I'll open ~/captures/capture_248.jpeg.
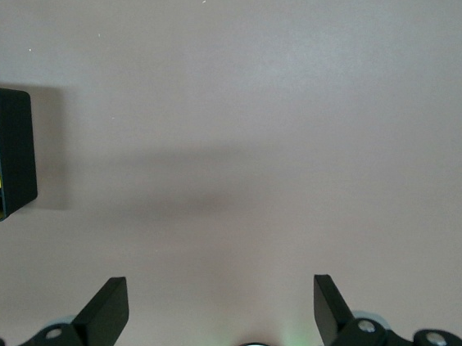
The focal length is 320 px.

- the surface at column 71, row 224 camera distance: 68.7 centimeters
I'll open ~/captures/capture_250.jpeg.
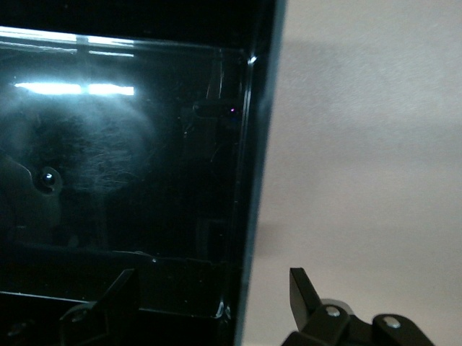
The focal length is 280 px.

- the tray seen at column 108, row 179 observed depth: 20.4 centimeters
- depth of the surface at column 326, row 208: 21.4 centimeters
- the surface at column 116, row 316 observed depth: 12.1 centimeters
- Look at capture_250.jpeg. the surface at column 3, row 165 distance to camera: 20.9 centimeters
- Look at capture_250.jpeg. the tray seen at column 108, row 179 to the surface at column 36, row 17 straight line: 11.6 centimeters
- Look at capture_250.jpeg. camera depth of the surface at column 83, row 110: 19.6 centimeters
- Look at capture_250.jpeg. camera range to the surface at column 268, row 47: 11.1 centimeters
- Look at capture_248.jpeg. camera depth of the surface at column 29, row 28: 59.9 centimeters
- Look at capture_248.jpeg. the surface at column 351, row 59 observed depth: 56.5 centimeters
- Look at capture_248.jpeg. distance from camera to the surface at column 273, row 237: 65.6 centimeters
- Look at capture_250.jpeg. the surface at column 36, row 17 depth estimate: 18.2 centimeters
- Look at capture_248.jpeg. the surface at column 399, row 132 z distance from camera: 58.8 centimeters
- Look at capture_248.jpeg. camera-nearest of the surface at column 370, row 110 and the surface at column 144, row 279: the surface at column 370, row 110
